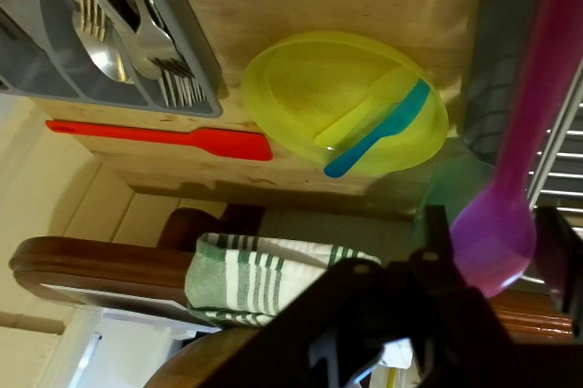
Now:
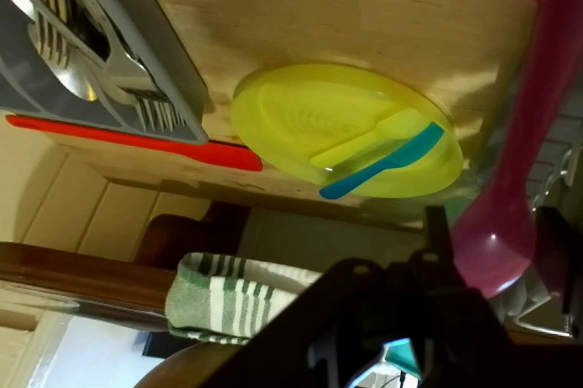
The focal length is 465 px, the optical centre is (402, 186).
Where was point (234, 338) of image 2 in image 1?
[249, 315]
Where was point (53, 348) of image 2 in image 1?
[80, 351]
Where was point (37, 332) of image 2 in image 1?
[65, 334]
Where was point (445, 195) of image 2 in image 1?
[440, 168]
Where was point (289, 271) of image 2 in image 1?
[298, 245]
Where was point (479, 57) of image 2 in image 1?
[450, 9]
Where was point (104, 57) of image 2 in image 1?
[135, 28]
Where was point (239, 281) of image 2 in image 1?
[252, 254]
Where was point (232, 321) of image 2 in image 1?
[246, 295]
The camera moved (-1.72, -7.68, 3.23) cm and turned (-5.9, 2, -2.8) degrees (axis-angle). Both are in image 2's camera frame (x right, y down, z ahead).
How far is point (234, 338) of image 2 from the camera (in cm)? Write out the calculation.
In image 1: (249, 315)
Lens distortion: small
With the camera's turn undone = (249, 315) rotated by (5.9, -2, 2.8) degrees = (229, 258)
Disparity in y = 258 - 338 = -80 px
Pixels from centre = 258 - 186 = 72 px
Depth = (focal length × move down - pixels from centre × move ahead) / disparity = (465 × (-7.68) - 72 × 3.23) / (-80) = (-3571.2 - 232.56) / (-80) = -3803.76 / (-80) = 47.5 cm
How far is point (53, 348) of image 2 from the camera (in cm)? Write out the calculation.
In image 1: (80, 351)
Lens distortion: small
With the camera's turn undone = (80, 351) rotated by (5.9, -2, 2.8) degrees = (59, 286)
Disparity in y = 286 - 348 = -62 px
Pixels from centre = 286 - 186 = 100 px
Depth = (focal length × move down - pixels from centre × move ahead) / disparity = (465 × (-7.68) - 100 × 3.23) / (-62) = (-3571.2 - 323) / (-62) = -3894.2 / (-62) = 62.8 cm
